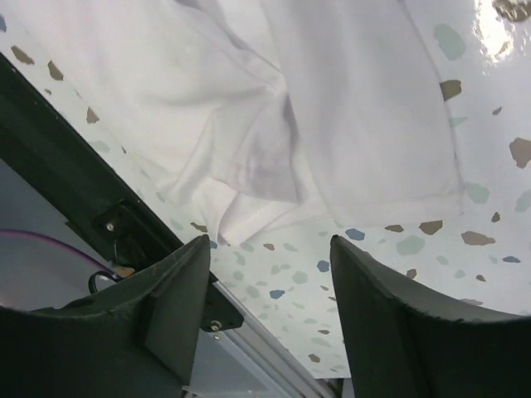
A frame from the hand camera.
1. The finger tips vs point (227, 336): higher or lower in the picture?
Higher.
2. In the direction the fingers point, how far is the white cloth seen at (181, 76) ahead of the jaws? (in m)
About 0.133 m.
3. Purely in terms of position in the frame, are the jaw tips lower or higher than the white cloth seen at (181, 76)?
Lower.
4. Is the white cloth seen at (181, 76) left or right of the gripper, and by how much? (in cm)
6.3 cm to the left.
